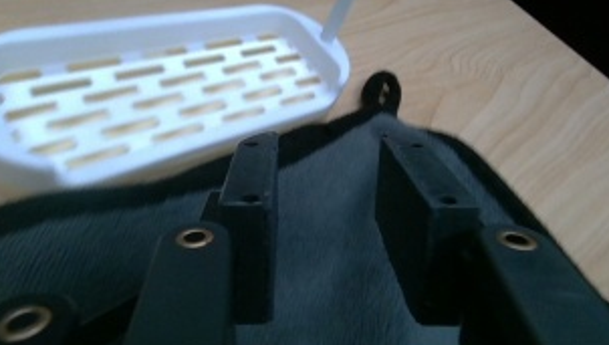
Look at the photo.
direct distance pixel (x=521, y=233)–pixel (x=456, y=19) (millimetres) = 330
pixel (x=115, y=105) ↔ pixel (x=539, y=247) distance (millimetres) = 153
true distance pixel (x=281, y=184) to pixel (x=474, y=15) (millimetres) = 291
distant one of pixel (x=539, y=247), pixel (x=281, y=184) = pixel (x=281, y=184)
depth to pixel (x=115, y=105) (millimetres) = 168
